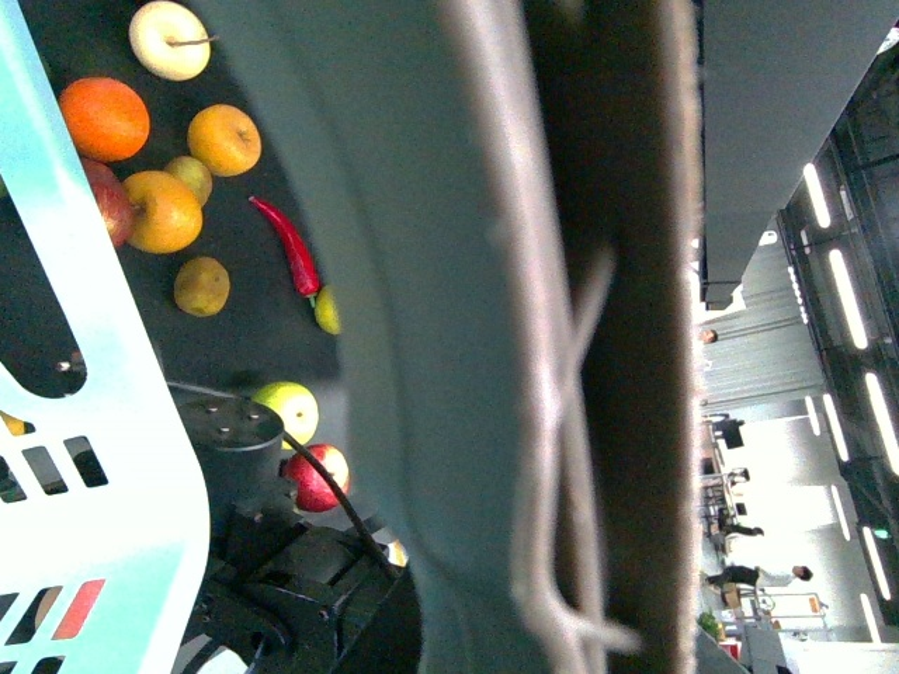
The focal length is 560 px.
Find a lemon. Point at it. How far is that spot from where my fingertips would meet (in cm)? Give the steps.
Where the fingertips would meet: pixel (497, 460), depth ≈ 10.2 cm
Lemon: pixel (201, 281), depth ≈ 50.9 cm
Ahead = object depth − fingertip depth = 50.9 − 10.2 = 40.7 cm
Right of the fingertips ≈ -23.4 cm
Down from the fingertips ≈ -7.7 cm
Distance = √(ahead² + right² + down²) = √(40.7² + (-23.4)² + (-7.7)²) = 47.6 cm
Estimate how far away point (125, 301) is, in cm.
18.3
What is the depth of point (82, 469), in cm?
20.5
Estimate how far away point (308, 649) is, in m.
0.213
